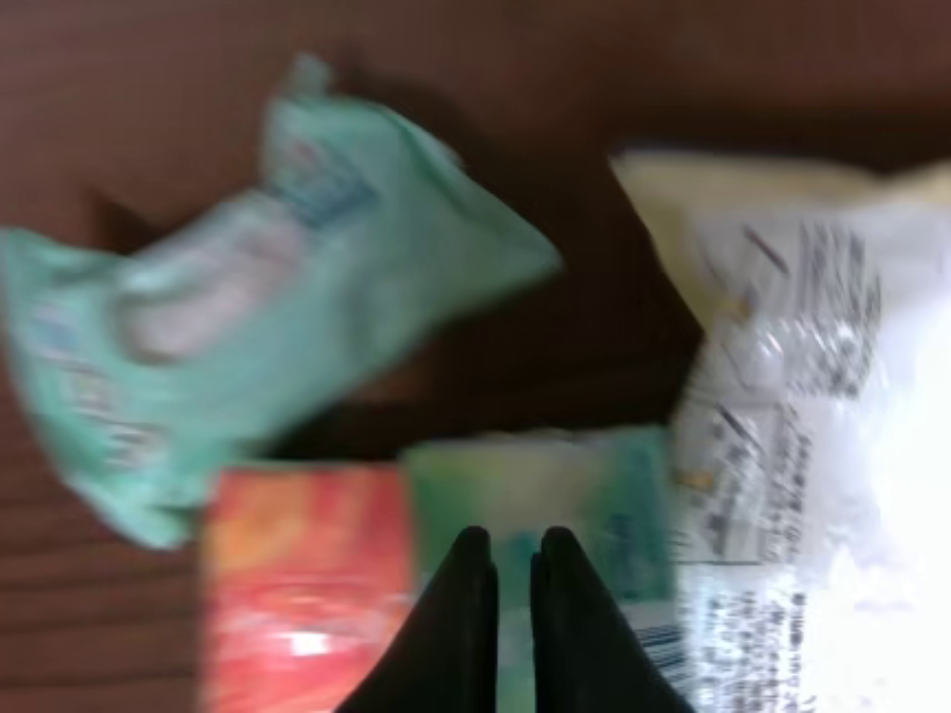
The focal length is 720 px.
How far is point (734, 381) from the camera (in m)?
0.12
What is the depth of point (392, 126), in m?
0.15
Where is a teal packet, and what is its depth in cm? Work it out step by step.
Position in the image: (190, 342)
Edges: (32, 420), (427, 132)
Size in pixels = √((427 - 32)² + (420 - 132)²) = 489 px
Physical size ≈ 10.4 cm
Distance = focal length × physical size / size in pixels = 720 × 10.4 / 489 = 15.3 cm
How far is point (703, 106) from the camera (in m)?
0.18
